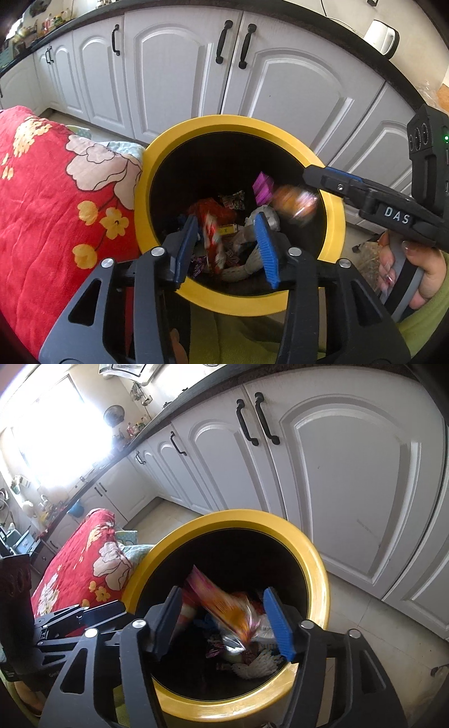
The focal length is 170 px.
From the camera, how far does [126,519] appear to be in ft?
5.352

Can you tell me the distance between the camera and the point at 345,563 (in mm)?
426

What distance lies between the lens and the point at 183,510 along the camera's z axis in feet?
4.583

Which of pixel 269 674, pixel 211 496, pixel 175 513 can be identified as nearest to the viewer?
pixel 269 674

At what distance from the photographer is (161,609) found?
9.0 centimetres

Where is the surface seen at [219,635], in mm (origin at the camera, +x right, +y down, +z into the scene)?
(-8, 189, 335)

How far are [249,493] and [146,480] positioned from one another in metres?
1.409

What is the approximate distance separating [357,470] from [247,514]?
23.5 cm

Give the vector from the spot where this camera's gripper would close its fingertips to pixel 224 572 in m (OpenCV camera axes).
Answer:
(0.002, 0.012, 0.204)

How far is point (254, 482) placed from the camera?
49.6 centimetres

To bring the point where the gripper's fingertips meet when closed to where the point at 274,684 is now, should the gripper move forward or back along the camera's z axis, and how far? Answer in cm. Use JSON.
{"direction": "back", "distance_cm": 3.2}

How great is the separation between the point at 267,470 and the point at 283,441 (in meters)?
0.115

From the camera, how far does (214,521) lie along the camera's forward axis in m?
0.262

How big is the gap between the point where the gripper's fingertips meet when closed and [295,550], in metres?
0.097

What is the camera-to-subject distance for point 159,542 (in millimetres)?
278

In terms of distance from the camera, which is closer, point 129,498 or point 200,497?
point 200,497

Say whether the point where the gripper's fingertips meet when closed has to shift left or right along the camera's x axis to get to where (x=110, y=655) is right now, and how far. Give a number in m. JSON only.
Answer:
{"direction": "left", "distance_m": 0.058}

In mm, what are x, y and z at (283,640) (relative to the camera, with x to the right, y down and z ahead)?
(31, 48, 77)

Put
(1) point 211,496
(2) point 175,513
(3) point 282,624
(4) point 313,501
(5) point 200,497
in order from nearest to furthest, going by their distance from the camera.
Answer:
(3) point 282,624 < (4) point 313,501 < (1) point 211,496 < (5) point 200,497 < (2) point 175,513

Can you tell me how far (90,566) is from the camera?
8.96 inches

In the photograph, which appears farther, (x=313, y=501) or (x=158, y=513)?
(x=158, y=513)

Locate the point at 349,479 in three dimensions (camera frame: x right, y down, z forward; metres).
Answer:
(0.247, -0.134, 0.249)

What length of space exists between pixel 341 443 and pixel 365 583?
0.417m

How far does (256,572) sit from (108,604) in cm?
24.4

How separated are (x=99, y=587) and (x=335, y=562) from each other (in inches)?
23.45

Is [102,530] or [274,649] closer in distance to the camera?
[274,649]

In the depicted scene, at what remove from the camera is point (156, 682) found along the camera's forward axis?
0.454 feet
